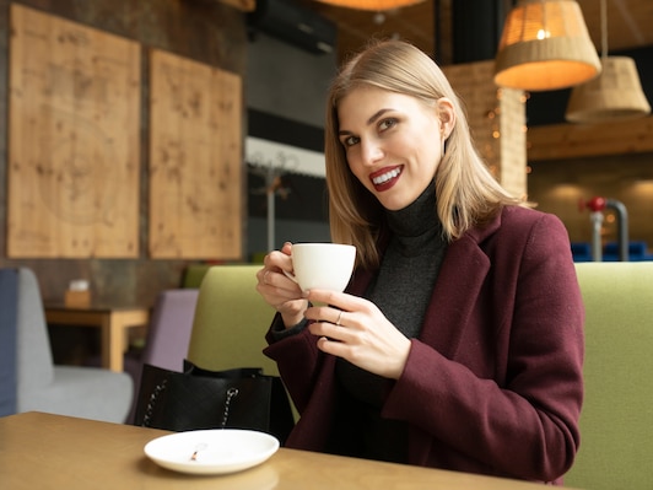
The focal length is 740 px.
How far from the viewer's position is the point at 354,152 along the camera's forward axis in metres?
1.40

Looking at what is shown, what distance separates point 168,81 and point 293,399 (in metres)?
4.78

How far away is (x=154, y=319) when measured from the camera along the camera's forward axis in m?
3.92

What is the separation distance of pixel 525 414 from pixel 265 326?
2.83ft

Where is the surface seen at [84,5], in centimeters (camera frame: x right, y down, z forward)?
(-170, -168, 521)

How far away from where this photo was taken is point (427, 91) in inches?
54.8

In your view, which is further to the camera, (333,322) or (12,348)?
(12,348)

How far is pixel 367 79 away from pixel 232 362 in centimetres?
85

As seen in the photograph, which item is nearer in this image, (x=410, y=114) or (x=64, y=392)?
(x=410, y=114)

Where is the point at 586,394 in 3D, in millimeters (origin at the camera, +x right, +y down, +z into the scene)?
(509, 294, 1436)

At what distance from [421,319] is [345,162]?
16.0 inches

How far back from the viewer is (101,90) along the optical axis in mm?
5275

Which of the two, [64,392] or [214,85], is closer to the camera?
[64,392]

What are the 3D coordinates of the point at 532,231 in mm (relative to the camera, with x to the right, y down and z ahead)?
(364, -24, 1299)

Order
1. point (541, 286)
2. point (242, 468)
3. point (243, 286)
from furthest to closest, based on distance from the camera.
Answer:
1. point (243, 286)
2. point (541, 286)
3. point (242, 468)

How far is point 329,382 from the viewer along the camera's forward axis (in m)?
1.44

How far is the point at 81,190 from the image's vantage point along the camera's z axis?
5.12 metres

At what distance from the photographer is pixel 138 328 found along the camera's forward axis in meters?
5.76

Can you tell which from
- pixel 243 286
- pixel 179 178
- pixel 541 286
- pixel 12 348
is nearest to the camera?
pixel 541 286

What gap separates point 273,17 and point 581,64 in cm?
363

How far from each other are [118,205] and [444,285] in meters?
4.44

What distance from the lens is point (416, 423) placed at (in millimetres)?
1130

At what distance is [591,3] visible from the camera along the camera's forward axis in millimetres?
7750
